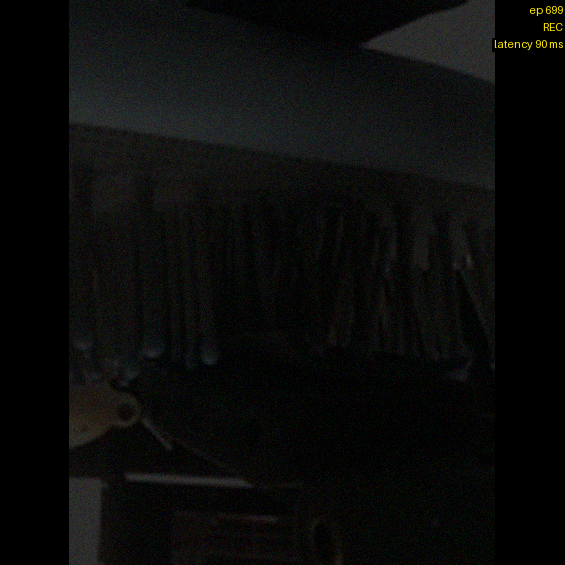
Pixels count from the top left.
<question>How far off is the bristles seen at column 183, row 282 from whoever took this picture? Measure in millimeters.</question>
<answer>98 mm or so.</answer>
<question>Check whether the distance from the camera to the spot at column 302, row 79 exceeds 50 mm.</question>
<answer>yes</answer>
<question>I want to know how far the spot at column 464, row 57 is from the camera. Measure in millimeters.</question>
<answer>Roughly 201 mm from the viewpoint.</answer>
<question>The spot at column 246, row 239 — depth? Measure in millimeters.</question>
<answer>Maybe 99 mm.</answer>
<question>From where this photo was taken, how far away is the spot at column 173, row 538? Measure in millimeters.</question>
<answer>The spot at column 173, row 538 sits about 1654 mm away.</answer>
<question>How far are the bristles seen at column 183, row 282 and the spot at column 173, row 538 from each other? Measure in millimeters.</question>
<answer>Roughly 1664 mm.</answer>
